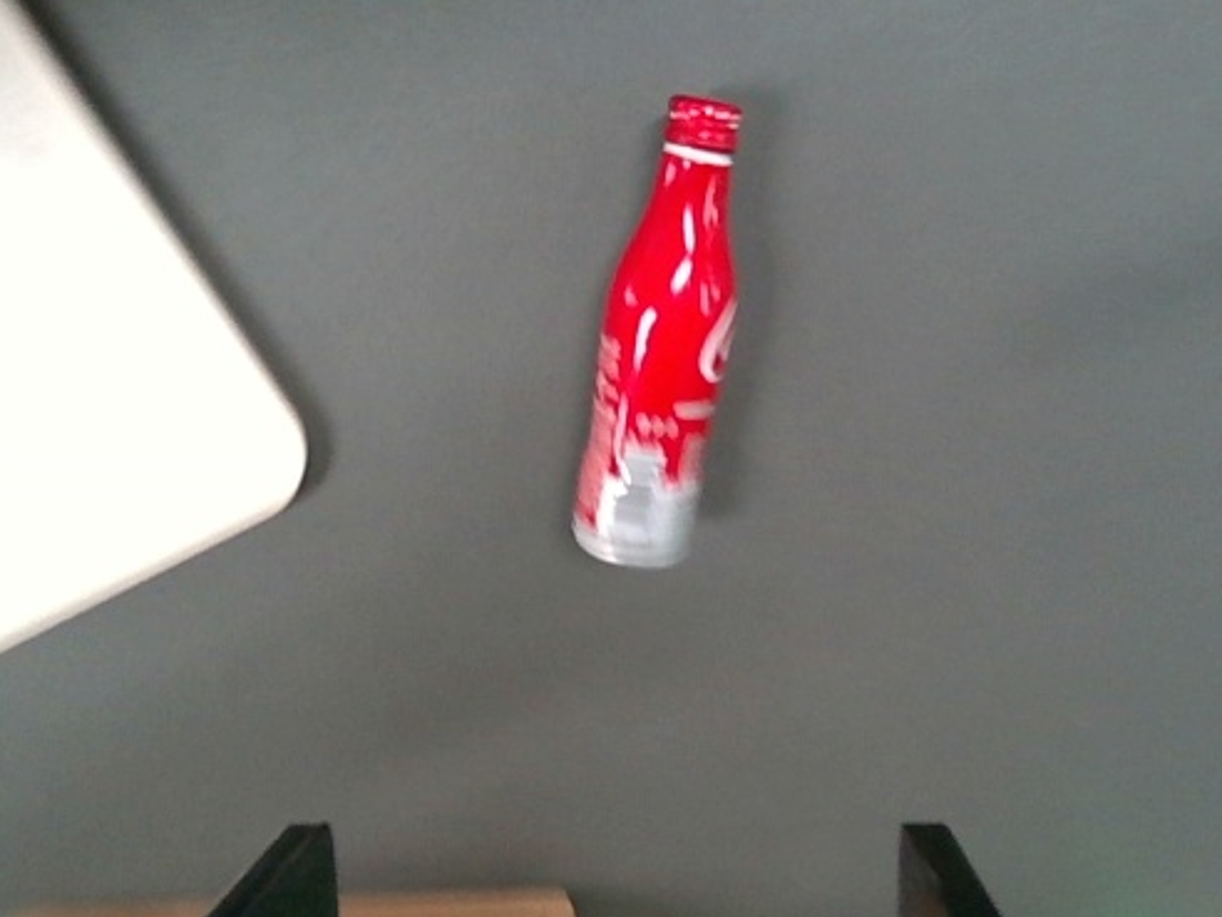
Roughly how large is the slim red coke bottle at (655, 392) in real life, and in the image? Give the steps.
Real span ≈ 18.9 cm
Endpoints: (625, 562), (709, 100)
Span in pixels = √((709 - 625)² + (562 - 100)²) = 470 px
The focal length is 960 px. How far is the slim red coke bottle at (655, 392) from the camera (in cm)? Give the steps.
Distance from the camera = focal length · real span / span in pixels = 960 · 18.9 / 470 = 38.6 cm
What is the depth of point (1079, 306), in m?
0.409
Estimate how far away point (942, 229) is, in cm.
39.7
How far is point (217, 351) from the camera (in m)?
0.408
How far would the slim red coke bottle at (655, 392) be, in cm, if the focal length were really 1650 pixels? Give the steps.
Distance from the camera = focal length · real span / span in pixels = 1650 · 18.9 / 470 = 66.4 cm
